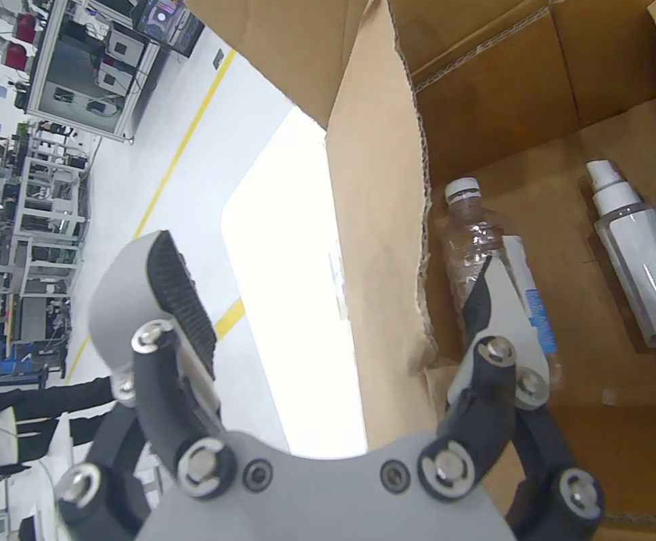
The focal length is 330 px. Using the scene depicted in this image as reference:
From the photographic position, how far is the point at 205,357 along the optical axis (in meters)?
0.108

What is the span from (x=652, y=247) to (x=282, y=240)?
16.94 inches

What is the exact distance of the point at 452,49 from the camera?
18.2 cm

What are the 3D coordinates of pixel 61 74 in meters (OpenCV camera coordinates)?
(-2.415, -1.766, 2.659)

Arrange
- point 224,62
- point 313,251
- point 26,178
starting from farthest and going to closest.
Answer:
point 26,178
point 224,62
point 313,251

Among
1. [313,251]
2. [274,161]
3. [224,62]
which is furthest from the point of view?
[224,62]

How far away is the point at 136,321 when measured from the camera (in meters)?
0.091

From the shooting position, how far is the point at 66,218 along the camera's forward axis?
3.794 metres

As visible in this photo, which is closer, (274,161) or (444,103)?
(444,103)

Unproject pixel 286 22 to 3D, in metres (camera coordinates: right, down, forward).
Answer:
(-0.024, -0.144, 0.175)

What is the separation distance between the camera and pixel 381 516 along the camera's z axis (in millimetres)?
56

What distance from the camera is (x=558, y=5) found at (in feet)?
0.531

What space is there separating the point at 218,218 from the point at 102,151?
3278 mm

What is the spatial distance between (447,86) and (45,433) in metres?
2.166

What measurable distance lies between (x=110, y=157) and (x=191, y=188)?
2359 mm

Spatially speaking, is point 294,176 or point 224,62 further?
point 224,62

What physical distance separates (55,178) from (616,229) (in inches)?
217.42

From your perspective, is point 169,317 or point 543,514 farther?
point 169,317

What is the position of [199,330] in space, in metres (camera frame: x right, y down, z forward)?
(-0.044, 0.020, 0.112)

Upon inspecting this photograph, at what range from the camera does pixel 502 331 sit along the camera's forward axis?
3.68 inches

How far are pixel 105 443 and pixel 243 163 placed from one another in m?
1.829

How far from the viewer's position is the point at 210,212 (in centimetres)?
193.4

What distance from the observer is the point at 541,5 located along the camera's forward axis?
164 millimetres
